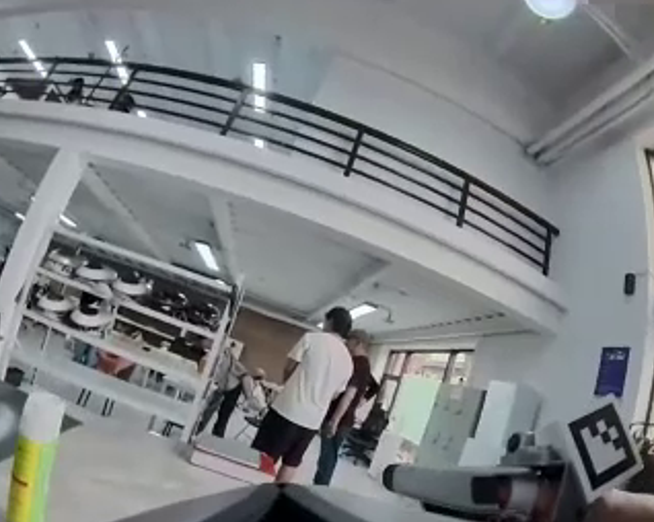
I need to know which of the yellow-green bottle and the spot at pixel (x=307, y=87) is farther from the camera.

The spot at pixel (x=307, y=87) is the farther one.

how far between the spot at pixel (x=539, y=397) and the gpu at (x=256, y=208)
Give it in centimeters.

I don't see any gpu in this image.

